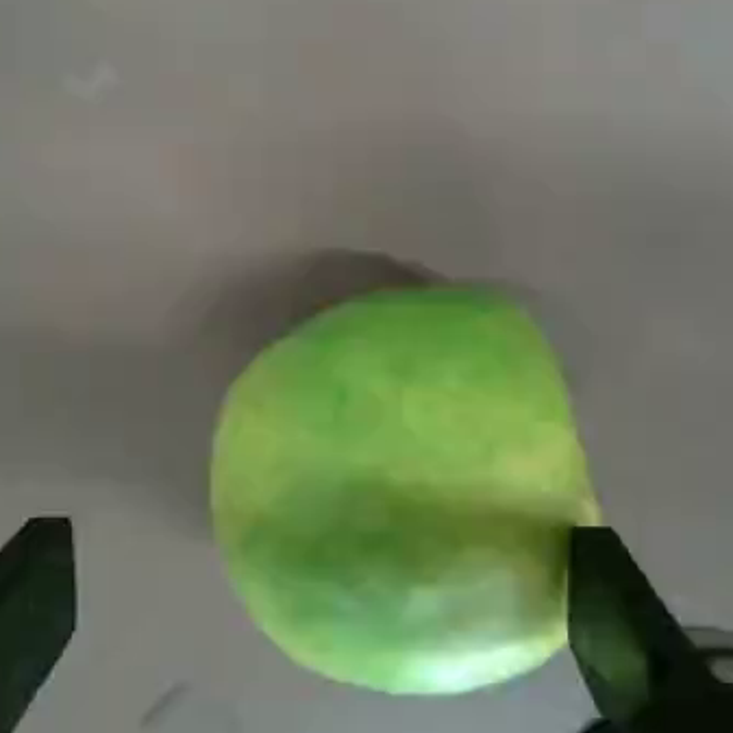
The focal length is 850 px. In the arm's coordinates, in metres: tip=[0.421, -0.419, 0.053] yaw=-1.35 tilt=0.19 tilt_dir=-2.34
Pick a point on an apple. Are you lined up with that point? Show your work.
Apple: pixel (403, 483)
Going straight down, the gripper lands at: (326, 533)
Offset right in the image: about 0.013 m
Offset up in the image: about 0.020 m
Image right, in the arm's axes = (cos(yaw), sin(yaw)) = (cos(-1.35), sin(-1.35)) = (0.219, -0.976)
Image up, in the arm's axes = (-sin(yaw), cos(yaw)) = (0.976, 0.219)
Move = offset right * image right + offset up * image up = 0.013 * (0.219, -0.976) + 0.020 * (0.976, 0.219) = (0.022, -0.008) m
Target = tip + move = (0.421, -0.419) + (0.022, -0.008) = (0.443, -0.427) m
Length of the move = sqrt(0.022^2 + (-0.008)^2) = 0.023 m
Lined up (within 0.02 m)? 0.023 >= 0.02, so no
